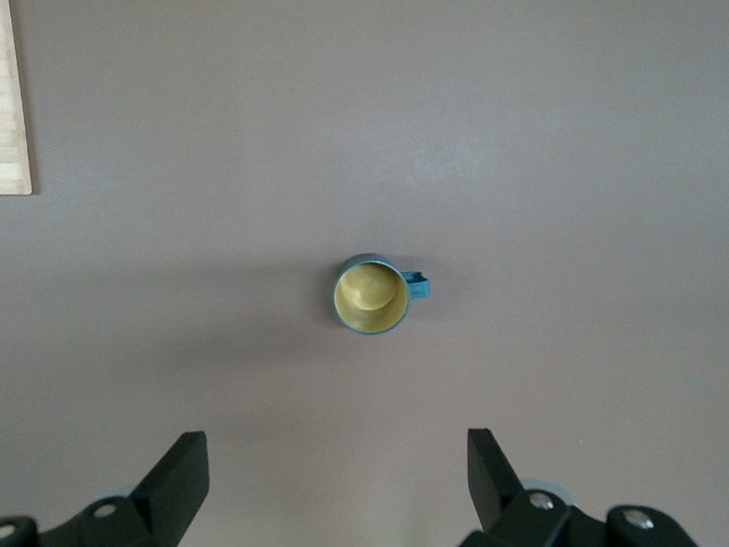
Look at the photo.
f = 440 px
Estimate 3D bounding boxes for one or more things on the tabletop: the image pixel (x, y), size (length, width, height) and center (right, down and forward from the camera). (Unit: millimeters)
blue mug: [371, 295]; [95, 91, 77]; [11, 24, 520] mm

